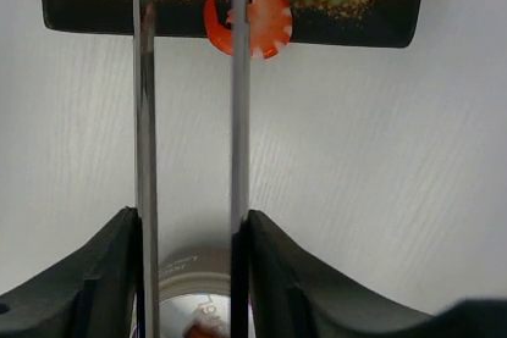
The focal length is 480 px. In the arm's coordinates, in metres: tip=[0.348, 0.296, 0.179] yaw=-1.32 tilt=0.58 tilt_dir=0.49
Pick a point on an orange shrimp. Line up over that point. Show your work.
Orange shrimp: pixel (269, 14)
Where the gripper would land: (234, 111)
Gap right in the image ~ 0.020 m
Gap up in the image ~ 0.060 m
Image right, in the arm's axes = (cos(yaw), sin(yaw)) = (cos(-1.32), sin(-1.32)) = (0.248, -0.969)
Image up, in the arm's axes = (-sin(yaw), cos(yaw)) = (0.969, 0.248)
Move = gap right * image right + gap up * image up = 0.020 * (0.248, -0.969) + 0.060 * (0.969, 0.248) = (0.063, -0.005) m
Target = tip + move = (0.348, 0.296) + (0.063, -0.005) = (0.411, 0.291) m
Distance to move = sqrt(0.063**2 + (-0.005)**2) = 0.063 m
Already lined up (within 0.02 m)? 0.063 >= 0.02, so no
